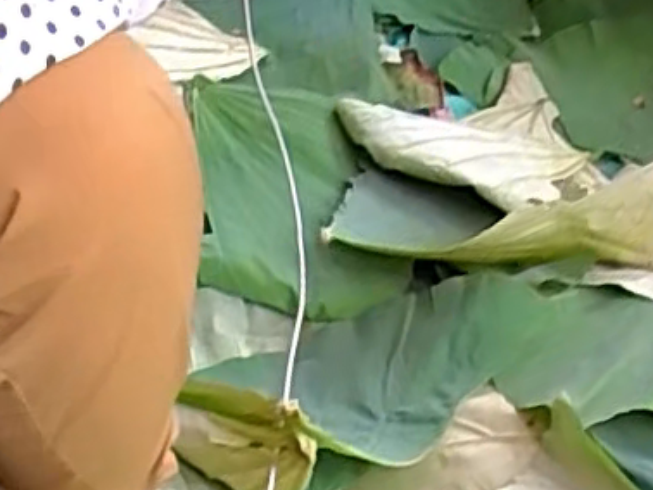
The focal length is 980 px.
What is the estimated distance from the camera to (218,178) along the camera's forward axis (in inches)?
41.36

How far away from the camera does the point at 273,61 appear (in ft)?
3.927

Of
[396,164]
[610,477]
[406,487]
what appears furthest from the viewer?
[396,164]

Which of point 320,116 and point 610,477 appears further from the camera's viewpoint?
point 320,116

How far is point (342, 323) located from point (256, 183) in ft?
0.718

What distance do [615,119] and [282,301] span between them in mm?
553

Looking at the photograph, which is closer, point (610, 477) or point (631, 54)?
point (610, 477)

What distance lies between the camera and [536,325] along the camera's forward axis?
769 mm

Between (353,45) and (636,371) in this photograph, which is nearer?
(636,371)

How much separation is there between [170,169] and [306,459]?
10.02 inches

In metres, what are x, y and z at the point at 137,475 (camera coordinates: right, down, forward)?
(-0.107, 0.130, 0.555)

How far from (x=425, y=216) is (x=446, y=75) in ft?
0.839

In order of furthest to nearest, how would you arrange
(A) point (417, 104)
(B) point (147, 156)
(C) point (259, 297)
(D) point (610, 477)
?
(A) point (417, 104)
(C) point (259, 297)
(D) point (610, 477)
(B) point (147, 156)

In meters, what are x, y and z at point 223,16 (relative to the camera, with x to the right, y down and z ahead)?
(-0.133, -0.296, 1.270)

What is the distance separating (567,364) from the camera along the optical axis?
733 mm

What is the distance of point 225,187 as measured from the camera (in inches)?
41.06

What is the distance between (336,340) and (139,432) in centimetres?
38.3

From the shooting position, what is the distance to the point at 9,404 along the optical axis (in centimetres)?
44.3

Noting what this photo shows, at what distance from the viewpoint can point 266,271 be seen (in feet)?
3.094

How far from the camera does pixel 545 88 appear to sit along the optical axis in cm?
124.6

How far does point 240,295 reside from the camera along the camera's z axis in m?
0.933

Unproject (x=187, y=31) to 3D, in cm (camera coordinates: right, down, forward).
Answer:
(-16.1, -24.6, 113.2)

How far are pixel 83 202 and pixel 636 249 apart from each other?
59.7 centimetres
